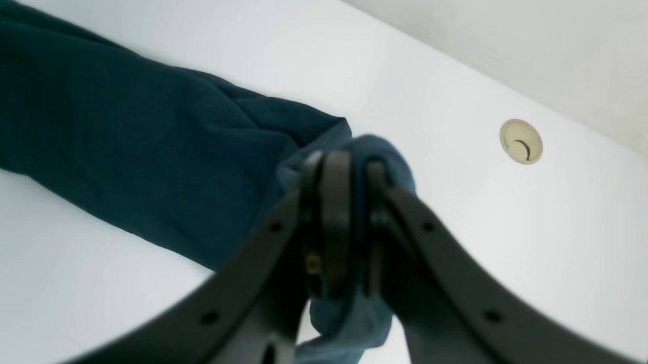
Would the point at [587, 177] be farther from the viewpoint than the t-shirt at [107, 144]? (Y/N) Y
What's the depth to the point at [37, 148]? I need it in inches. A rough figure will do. 13 inches
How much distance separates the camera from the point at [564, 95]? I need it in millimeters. 506 millimeters
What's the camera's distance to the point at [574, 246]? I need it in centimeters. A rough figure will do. 42 centimeters
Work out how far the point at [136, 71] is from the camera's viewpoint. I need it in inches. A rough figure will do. 15 inches
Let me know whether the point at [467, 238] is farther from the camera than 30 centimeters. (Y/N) Y
